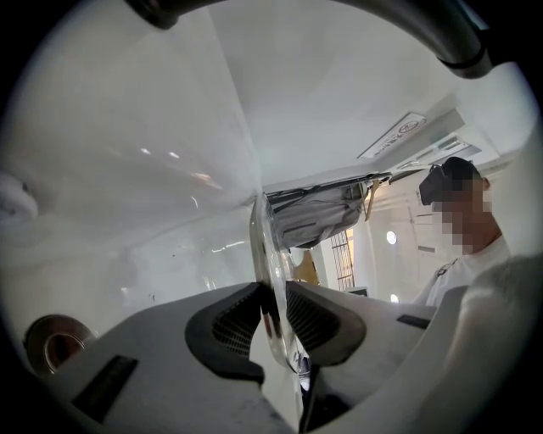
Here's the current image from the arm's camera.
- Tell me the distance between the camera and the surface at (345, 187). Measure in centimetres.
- 75.5 cm
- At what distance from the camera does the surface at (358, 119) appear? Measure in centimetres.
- 19.1 cm
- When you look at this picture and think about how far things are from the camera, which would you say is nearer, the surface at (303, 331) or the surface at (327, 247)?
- The surface at (303, 331)
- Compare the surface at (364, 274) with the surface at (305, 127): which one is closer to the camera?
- The surface at (305, 127)
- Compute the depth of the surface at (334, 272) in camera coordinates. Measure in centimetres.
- 440.5 cm
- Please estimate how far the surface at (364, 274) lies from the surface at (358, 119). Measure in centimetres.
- 577.8 cm
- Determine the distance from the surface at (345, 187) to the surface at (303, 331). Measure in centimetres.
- 86.0 cm
